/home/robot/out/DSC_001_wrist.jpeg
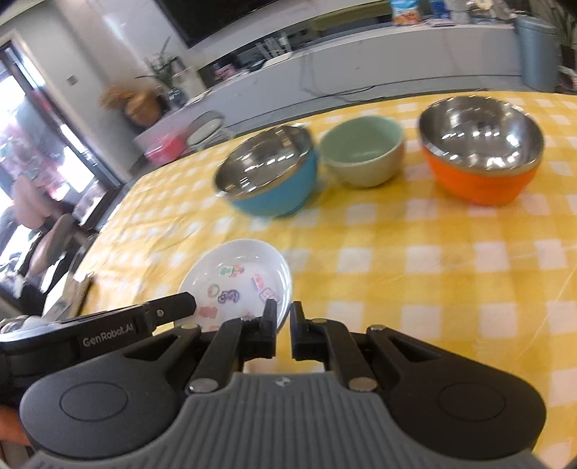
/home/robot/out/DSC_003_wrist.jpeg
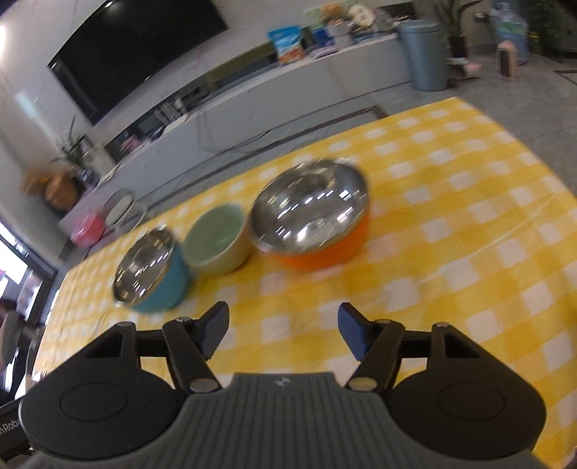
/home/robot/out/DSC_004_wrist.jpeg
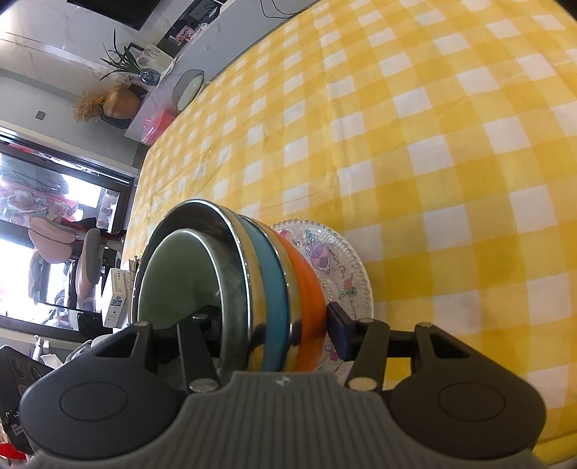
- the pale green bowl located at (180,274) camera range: 15.6cm
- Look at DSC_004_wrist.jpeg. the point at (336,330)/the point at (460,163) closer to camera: The point at (336,330)
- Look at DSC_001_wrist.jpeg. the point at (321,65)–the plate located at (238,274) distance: 154.7cm
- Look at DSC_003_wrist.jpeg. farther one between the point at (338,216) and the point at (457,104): The point at (457,104)
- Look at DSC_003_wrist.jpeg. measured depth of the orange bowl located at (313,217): 28.8cm
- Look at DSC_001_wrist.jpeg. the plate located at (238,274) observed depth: 19.0cm
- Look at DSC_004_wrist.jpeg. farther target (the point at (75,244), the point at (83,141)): The point at (83,141)
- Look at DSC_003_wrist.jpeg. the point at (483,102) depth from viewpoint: 92.1cm
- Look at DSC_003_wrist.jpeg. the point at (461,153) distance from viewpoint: 29.6cm
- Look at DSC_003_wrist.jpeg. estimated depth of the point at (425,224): 26.3cm
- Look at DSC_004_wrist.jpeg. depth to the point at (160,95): 170.8cm
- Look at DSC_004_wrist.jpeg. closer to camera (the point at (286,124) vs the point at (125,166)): The point at (286,124)
